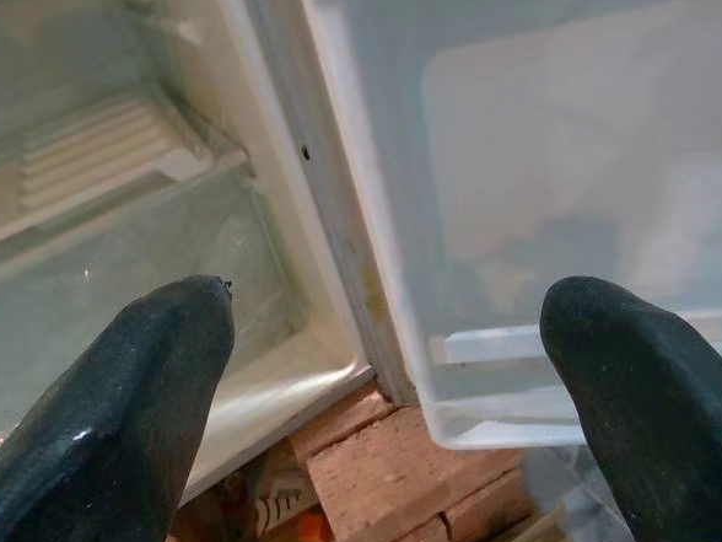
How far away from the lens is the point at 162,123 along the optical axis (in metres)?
0.455

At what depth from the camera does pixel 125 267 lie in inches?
16.96

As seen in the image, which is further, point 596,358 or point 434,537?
point 434,537

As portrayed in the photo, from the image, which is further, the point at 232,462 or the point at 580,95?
the point at 232,462

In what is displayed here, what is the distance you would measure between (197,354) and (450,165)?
0.211 meters

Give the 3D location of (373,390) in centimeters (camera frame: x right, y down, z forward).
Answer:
(1.4, 12.9, 54.0)

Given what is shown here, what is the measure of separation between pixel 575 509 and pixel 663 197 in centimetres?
47.9

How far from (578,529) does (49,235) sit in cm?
65.5

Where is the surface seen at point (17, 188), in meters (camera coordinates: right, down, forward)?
(-0.290, -0.070, 0.422)

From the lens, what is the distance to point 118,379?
63mm

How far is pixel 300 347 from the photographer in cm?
55.7

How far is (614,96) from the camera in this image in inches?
10.25

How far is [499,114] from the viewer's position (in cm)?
26.0

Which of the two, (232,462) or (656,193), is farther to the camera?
(232,462)

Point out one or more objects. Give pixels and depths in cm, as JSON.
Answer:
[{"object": "bricks", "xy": [388, 471], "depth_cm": 49.5}]

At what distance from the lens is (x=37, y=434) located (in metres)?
0.057

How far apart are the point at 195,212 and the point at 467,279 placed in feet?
0.829

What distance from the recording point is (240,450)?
1.607 feet
